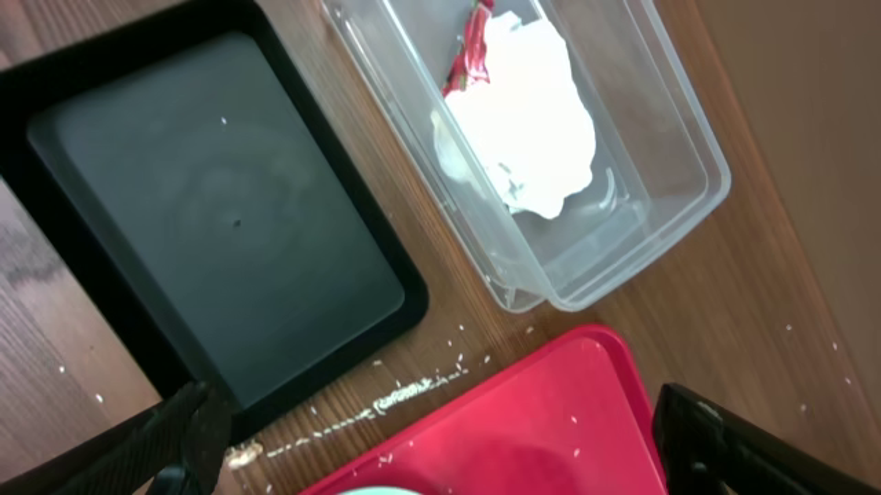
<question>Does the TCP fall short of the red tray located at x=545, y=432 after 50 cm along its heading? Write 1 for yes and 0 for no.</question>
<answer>0</answer>
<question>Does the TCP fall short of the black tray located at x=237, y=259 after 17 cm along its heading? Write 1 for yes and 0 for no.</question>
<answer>1</answer>
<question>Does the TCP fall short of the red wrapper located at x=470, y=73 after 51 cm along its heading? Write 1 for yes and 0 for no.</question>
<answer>0</answer>
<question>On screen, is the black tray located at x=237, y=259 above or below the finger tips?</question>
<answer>above</answer>
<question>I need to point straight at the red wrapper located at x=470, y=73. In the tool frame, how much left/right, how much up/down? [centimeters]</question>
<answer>right: 2.4, then up: 4.0</answer>
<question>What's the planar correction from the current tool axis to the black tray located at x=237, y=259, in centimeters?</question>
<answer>left: 15.1, then down: 8.1</answer>
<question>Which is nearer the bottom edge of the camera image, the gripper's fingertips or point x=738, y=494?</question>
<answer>point x=738, y=494</answer>
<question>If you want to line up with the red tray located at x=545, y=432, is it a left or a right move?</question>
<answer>right</answer>
